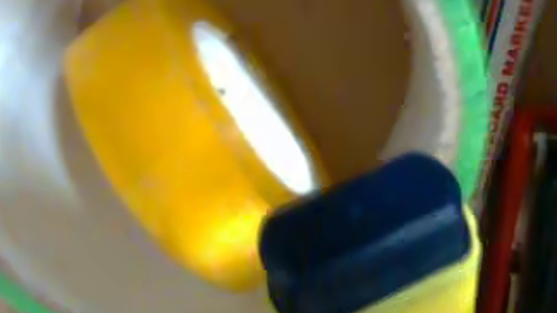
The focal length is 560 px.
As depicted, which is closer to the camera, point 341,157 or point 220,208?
point 220,208

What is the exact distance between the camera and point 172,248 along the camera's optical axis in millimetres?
93

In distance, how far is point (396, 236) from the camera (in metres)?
0.063

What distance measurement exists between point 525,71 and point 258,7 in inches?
2.39

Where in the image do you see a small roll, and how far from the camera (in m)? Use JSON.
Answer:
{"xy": [171, 152], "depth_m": 0.089}

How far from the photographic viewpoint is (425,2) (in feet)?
0.251

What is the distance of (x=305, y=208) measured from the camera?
0.066 m

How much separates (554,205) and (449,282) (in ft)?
0.155

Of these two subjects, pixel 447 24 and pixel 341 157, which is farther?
pixel 341 157

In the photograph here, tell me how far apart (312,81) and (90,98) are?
0.173ft

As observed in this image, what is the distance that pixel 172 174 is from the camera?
0.089 metres

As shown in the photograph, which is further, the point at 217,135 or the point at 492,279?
the point at 492,279

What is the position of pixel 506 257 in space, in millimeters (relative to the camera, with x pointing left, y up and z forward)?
(-50, -22, 116)

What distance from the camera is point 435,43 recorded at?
0.079m

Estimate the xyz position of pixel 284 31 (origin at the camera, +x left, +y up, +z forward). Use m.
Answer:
(-0.002, 0.028, 0.125)

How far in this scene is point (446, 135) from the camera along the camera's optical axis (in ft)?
0.281

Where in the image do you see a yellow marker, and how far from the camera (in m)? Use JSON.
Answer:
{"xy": [375, 286], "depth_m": 0.065}

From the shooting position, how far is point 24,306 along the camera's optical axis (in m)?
0.105
